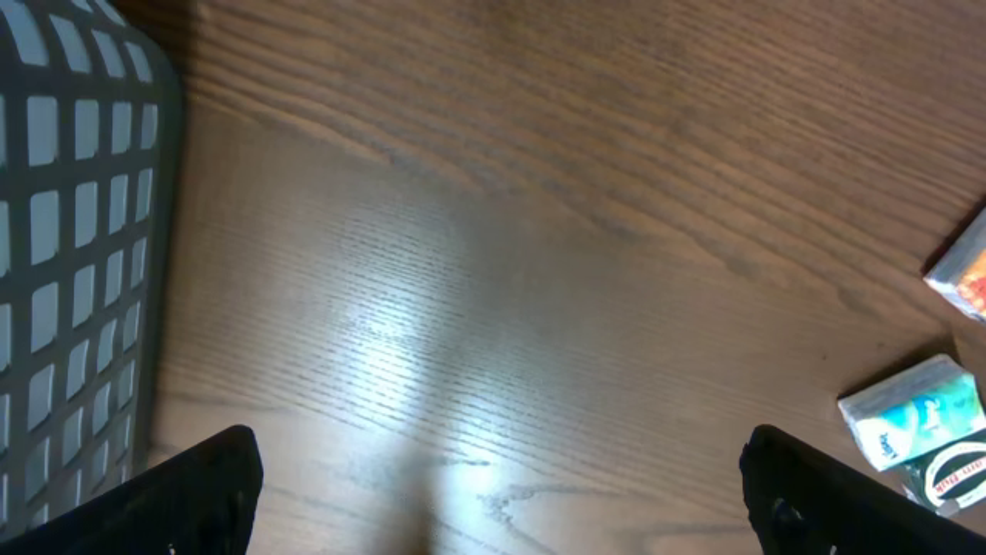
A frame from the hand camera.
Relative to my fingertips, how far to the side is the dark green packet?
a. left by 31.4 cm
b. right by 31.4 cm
b.
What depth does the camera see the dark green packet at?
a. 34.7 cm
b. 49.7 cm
a.
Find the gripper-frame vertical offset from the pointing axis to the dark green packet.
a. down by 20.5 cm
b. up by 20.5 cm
a.
